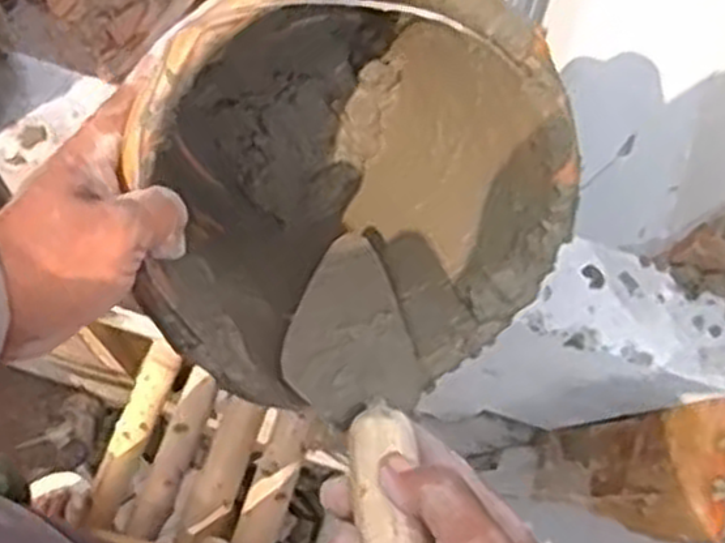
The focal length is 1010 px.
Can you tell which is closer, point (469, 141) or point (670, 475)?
point (469, 141)

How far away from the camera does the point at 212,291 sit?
0.576 meters

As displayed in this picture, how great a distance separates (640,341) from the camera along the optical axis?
728 millimetres

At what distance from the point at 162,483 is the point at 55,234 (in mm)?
1102

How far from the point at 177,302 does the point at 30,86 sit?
0.277m

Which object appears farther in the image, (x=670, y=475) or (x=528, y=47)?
(x=670, y=475)

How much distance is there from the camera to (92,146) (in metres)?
0.463

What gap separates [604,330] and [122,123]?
39.3cm

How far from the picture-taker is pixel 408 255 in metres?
0.659

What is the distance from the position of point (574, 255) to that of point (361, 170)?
0.163 metres

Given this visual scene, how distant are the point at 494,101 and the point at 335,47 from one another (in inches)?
5.62

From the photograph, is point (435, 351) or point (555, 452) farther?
point (555, 452)

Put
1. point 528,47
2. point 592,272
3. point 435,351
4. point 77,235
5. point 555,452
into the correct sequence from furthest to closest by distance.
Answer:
point 555,452, point 592,272, point 435,351, point 528,47, point 77,235

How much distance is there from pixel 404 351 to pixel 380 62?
0.631 ft

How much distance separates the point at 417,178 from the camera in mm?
663

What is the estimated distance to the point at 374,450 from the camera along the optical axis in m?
0.469

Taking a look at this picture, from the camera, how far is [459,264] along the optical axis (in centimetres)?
63.1

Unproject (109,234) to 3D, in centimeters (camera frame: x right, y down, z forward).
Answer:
(-11.1, -1.7, 43.2)

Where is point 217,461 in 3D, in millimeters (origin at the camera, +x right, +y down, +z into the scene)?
(-217, 285, 1486)

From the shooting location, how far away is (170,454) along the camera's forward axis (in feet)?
4.868

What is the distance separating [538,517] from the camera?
1.150 m

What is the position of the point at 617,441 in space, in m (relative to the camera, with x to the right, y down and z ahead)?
(0.223, 0.151, 0.917)

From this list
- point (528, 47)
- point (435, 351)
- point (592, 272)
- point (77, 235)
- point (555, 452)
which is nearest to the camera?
point (77, 235)
